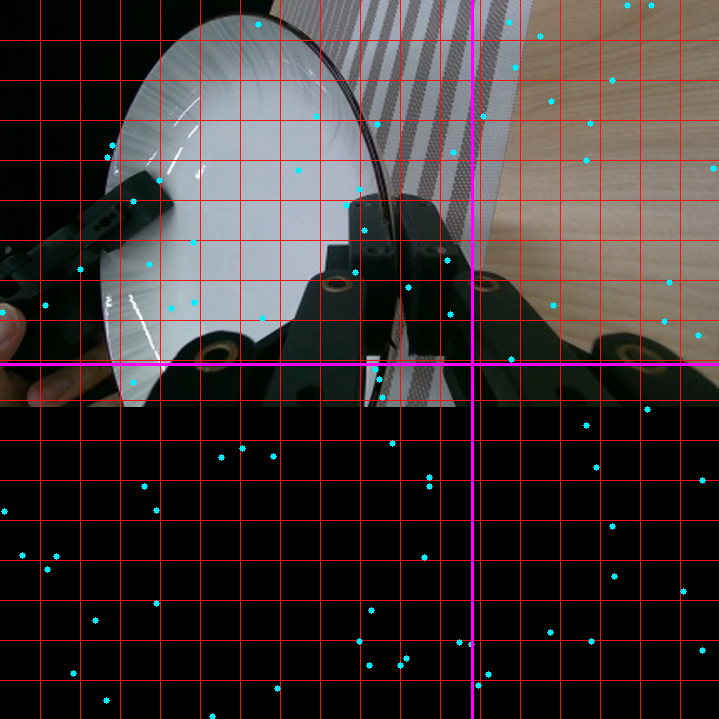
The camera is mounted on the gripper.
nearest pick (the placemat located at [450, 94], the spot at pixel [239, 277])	The spot at pixel [239, 277].
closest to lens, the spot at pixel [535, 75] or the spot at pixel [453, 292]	The spot at pixel [453, 292].
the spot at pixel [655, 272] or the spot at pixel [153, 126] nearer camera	The spot at pixel [655, 272].
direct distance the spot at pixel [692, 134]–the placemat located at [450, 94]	0.115 meters.
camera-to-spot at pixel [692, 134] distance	0.138 meters.
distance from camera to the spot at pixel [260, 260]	0.166 meters.
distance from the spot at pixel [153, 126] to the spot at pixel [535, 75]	0.195 meters.
